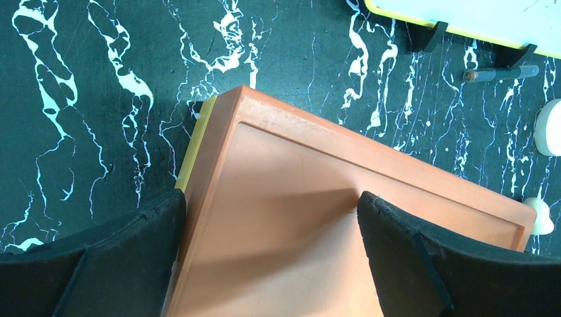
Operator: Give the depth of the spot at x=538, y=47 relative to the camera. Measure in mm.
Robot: 345 mm
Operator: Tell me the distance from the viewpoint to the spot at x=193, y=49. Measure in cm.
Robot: 24 cm
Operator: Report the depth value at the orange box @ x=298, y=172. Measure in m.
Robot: 0.13 m
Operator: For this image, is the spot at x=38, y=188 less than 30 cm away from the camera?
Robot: Yes
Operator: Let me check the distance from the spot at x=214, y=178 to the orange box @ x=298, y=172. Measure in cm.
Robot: 4 cm
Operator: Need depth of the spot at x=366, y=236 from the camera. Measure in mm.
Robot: 136 mm
